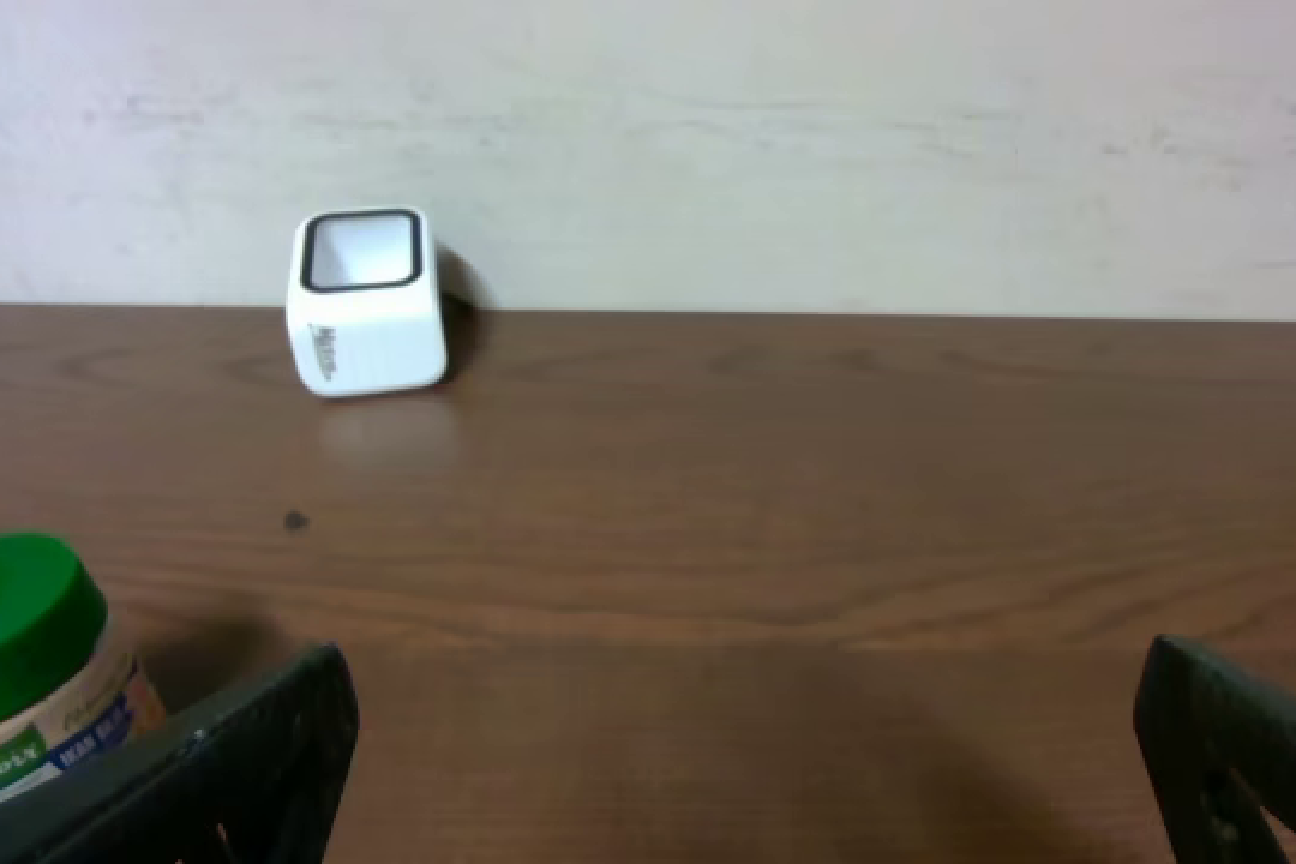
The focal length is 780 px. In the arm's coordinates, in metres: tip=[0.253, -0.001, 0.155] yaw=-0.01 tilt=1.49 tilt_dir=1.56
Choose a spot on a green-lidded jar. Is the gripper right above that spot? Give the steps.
Green-lidded jar: at (66, 699)
Spot straight below the gripper: below the picture
Error right in the picture ≈ -0.183 m
Error up in the picture ≈ 0.081 m
Picture right, in the arm's axes = (cos(yaw), sin(yaw)) = (cos(-0.01), sin(-0.01)) = (1.000, -0.010)
Picture up, in the arm's axes = (-sin(yaw), cos(yaw)) = (0.010, 1.000)
Move = error right × picture right + error up × picture up = -0.183 × (1.000, -0.010) + 0.081 × (0.010, 1.000) = (-0.182, 0.083) m
Target = tip + move = (0.253, -0.001) + (-0.182, 0.083) = (0.071, 0.082) m
Length of the move = √((-0.182)² + 0.083²) = 0.200 m
Lined up (within 0.02 m)? 0.200 ≥ 0.02, so no
